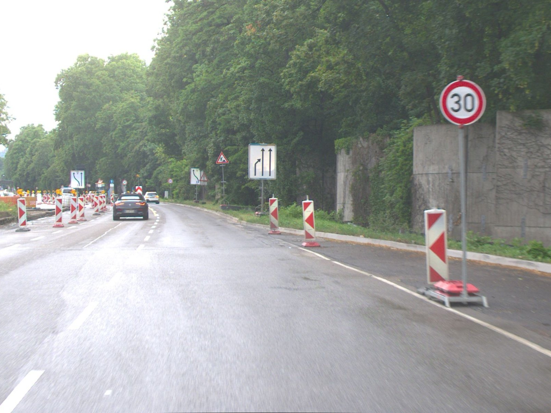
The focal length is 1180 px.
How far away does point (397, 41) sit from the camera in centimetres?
3625

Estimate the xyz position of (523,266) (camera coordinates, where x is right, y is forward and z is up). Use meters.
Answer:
(4.91, 23.45, -1.19)

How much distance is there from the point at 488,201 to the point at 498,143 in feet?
5.77

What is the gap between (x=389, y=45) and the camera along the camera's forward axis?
118 ft

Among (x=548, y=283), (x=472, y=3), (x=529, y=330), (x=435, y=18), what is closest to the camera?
(x=529, y=330)

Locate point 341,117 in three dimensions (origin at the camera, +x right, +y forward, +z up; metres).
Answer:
(3.88, 69.64, 5.21)

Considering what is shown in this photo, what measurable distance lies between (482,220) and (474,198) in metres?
0.72

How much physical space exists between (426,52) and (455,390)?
2678 cm

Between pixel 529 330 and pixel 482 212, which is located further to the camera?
pixel 482 212

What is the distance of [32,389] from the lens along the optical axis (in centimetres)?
903

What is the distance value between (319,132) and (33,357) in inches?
2372

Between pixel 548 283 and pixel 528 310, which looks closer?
pixel 528 310

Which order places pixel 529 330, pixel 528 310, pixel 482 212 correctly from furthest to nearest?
pixel 482 212 > pixel 528 310 > pixel 529 330

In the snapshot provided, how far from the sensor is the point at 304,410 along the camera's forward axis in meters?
8.46

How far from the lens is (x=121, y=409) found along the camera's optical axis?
8.35 metres

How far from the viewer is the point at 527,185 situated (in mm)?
30814

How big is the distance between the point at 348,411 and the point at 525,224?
76.1 ft

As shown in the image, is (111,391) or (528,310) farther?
(528,310)

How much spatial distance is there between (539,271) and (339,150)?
45264 millimetres

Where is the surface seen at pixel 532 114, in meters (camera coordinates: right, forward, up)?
(6.68, 30.74, 2.36)

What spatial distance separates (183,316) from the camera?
14325 mm

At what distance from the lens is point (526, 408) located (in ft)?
28.0

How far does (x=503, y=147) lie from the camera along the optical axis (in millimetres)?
35379
